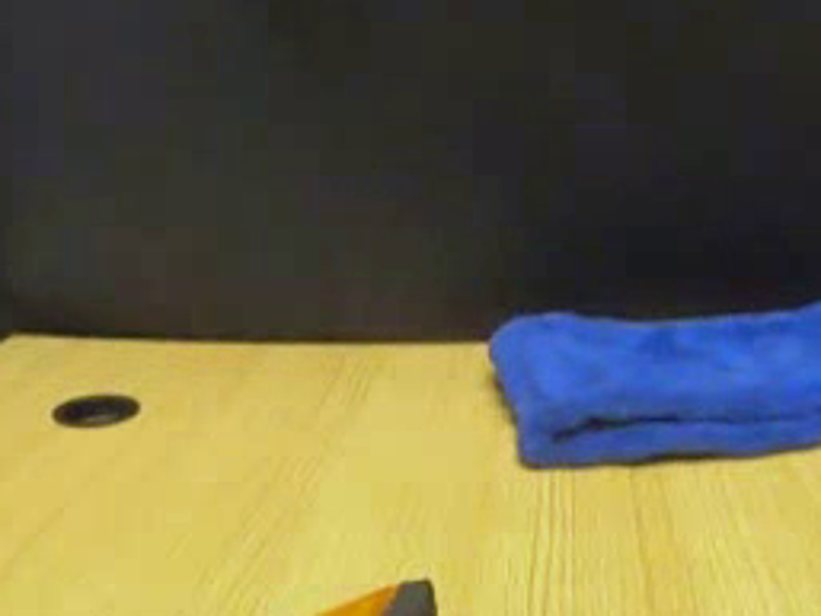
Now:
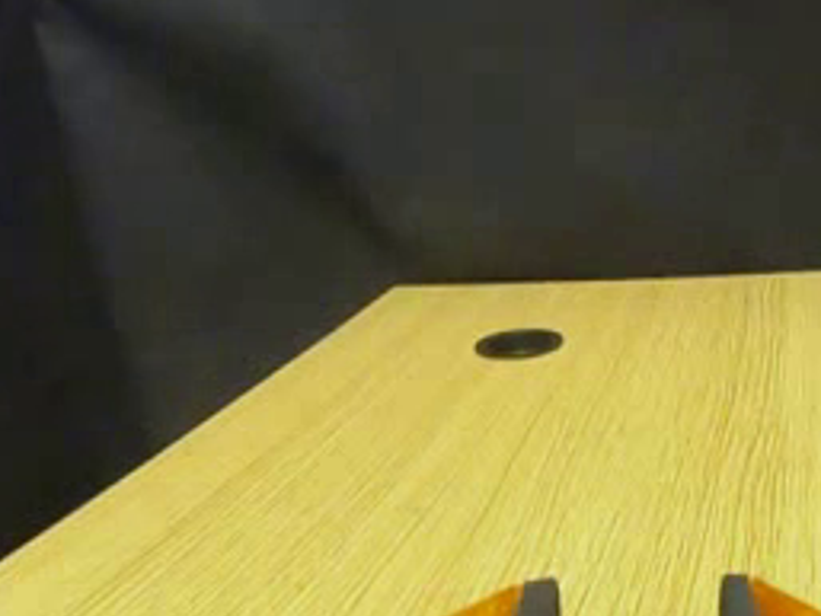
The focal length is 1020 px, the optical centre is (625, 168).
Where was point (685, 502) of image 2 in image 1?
[172, 604]
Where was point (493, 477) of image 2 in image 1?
[10, 557]
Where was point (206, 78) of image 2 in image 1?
out of view
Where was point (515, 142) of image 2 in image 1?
[116, 198]
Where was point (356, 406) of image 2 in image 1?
out of view
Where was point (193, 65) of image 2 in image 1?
out of view
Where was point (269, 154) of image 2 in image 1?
out of view
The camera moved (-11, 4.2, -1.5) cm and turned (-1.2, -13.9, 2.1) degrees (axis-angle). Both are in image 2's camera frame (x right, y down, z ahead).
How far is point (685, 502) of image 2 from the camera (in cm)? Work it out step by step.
Match in image 1: (172, 604)
Lens distortion: too large to triangulate
Estimated depth ≈ 39.0 cm
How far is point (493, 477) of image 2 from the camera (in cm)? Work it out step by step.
Match in image 1: (10, 557)
Lens distortion: too large to triangulate
Estimated depth ≈ 42.4 cm
